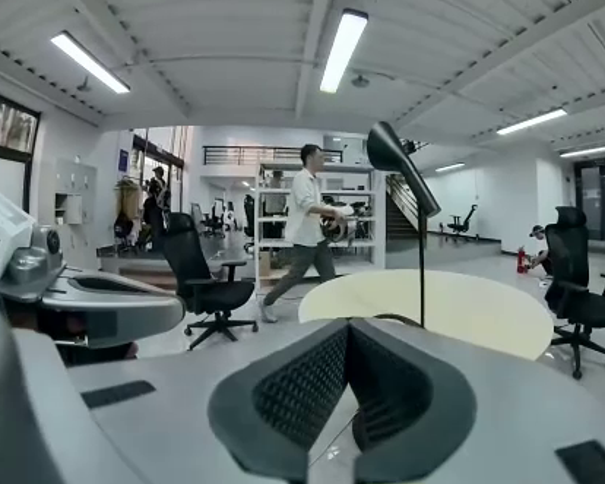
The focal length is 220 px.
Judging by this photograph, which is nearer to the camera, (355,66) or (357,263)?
(355,66)

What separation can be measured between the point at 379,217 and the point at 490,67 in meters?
2.828

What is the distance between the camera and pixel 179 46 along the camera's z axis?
1.813 meters

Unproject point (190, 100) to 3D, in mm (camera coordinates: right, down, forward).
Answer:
(-1959, -2244, 3148)

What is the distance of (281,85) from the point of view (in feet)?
8.904

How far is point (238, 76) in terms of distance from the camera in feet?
8.248

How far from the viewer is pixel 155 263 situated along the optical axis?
11.852 ft

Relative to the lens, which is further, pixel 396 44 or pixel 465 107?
pixel 465 107

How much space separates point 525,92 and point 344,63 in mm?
2811

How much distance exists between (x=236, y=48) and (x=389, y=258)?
4.303 m

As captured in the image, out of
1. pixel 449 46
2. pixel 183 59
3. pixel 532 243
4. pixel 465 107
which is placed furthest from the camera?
pixel 532 243

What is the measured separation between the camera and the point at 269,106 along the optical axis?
133.06 inches

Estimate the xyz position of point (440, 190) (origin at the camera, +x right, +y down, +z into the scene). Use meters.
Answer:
(4.104, -1.465, 5.643)

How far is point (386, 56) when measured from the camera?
1.844 meters

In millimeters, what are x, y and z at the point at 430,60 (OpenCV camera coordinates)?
(1403, -2091, 1748)

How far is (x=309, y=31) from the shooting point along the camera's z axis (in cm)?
142.9

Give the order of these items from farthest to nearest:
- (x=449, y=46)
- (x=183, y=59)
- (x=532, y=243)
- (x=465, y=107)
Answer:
(x=532, y=243), (x=465, y=107), (x=183, y=59), (x=449, y=46)

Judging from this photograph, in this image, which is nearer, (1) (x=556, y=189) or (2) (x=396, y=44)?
(2) (x=396, y=44)

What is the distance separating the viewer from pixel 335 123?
364.0cm

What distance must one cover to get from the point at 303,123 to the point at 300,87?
1202 millimetres

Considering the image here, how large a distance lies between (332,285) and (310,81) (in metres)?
2.811

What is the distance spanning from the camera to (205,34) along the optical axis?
5.477ft

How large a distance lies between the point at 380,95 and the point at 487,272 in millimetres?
3658
